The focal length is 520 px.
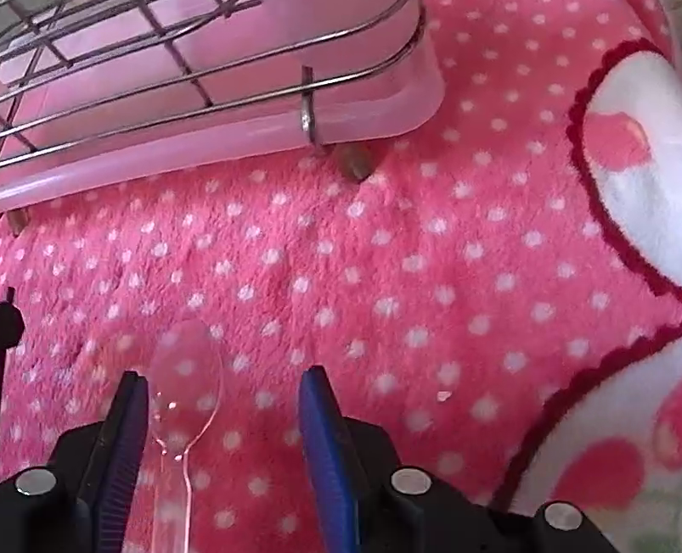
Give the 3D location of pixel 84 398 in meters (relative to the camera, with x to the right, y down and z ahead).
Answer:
(-0.102, 0.051, 0.190)

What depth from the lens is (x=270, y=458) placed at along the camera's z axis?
0.166 m

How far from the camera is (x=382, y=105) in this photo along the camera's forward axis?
181mm

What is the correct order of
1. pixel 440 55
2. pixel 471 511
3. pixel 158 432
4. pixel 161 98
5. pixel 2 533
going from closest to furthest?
pixel 2 533, pixel 471 511, pixel 158 432, pixel 161 98, pixel 440 55

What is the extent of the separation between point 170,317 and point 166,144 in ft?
0.231

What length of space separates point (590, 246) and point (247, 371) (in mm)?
131

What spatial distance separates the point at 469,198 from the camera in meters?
0.194

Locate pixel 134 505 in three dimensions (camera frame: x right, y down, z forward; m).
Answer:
(-0.071, 0.085, 0.166)

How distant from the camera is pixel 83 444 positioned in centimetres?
8.4

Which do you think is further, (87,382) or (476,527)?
(87,382)

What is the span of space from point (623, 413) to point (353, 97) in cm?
14.1

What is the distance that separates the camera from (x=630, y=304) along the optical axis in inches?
6.22

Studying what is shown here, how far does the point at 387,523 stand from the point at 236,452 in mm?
104

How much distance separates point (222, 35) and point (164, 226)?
0.090 metres

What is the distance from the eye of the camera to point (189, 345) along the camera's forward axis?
7.56 inches

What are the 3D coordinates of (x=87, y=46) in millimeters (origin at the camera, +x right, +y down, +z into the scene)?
(-133, -127, 240)

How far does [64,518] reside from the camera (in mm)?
66

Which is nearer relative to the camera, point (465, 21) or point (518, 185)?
point (518, 185)

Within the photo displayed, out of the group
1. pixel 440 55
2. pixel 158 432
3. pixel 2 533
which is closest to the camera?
pixel 2 533

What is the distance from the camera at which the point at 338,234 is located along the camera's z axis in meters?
0.200

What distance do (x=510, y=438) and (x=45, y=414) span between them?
0.592 ft

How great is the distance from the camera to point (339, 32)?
0.524 feet

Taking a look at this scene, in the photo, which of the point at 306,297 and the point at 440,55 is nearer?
the point at 306,297
